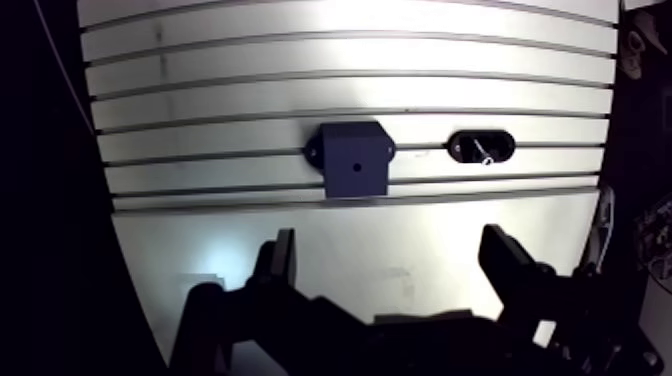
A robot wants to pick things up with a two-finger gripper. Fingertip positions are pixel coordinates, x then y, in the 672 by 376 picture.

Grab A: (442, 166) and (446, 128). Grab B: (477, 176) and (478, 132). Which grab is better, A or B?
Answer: B

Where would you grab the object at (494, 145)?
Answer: [[483, 129], [487, 175]]

